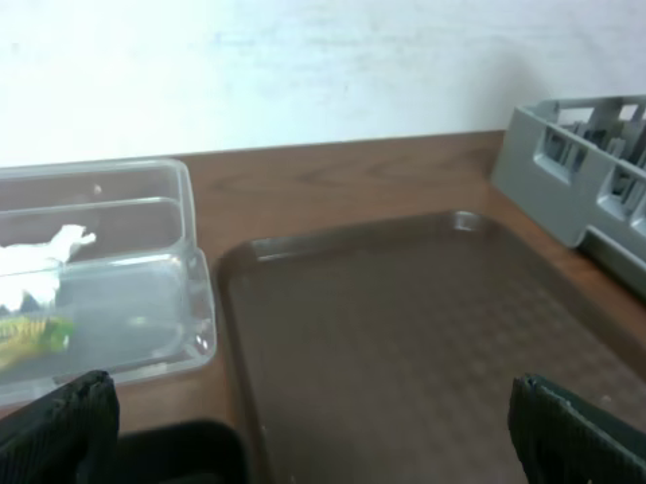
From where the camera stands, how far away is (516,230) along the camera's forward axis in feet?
1.61

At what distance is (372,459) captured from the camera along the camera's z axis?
10.50 inches

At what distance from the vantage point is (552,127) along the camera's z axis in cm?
46.7

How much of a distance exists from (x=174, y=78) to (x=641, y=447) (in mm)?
592

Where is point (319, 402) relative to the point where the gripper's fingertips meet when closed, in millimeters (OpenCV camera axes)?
(1, 75, 202)

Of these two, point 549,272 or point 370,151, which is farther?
point 370,151

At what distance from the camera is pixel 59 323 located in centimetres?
31.0

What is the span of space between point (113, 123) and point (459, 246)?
45.6 cm

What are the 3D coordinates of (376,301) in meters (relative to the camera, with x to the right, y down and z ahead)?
(0.046, 0.052, 0.382)

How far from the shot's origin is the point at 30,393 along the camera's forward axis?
0.953ft

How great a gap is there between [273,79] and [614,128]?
1.500 feet

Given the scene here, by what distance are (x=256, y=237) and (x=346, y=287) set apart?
117mm

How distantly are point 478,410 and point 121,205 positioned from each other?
31.9cm

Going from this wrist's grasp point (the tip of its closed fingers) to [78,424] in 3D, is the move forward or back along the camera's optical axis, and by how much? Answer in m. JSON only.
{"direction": "back", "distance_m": 0.017}

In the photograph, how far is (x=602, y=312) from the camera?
387mm

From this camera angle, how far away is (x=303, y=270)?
16.16 inches

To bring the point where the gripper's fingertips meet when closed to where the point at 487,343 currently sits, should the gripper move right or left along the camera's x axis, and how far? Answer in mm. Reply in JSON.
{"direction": "right", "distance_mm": 135}

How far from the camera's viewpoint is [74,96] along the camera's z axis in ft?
1.74

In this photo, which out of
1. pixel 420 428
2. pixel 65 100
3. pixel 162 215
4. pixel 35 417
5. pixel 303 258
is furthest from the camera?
pixel 65 100

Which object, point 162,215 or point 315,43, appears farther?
point 315,43

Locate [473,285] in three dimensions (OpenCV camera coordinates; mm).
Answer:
(139, 41, 407)

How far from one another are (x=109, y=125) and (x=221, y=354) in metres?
0.39

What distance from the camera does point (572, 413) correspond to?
7.6 cm

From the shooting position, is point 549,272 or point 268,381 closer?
point 268,381

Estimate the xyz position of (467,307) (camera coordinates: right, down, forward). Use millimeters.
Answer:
(126, 57, 383)

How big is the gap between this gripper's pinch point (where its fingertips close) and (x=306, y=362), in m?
0.23

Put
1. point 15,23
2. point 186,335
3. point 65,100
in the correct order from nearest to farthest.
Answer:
point 186,335 < point 15,23 < point 65,100
